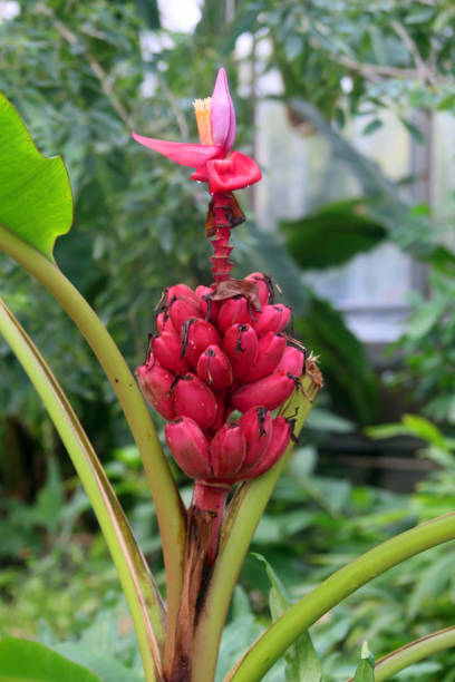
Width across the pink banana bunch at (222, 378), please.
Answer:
16.0 cm
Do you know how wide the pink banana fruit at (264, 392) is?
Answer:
3.2 cm
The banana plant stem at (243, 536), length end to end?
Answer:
34.7 cm
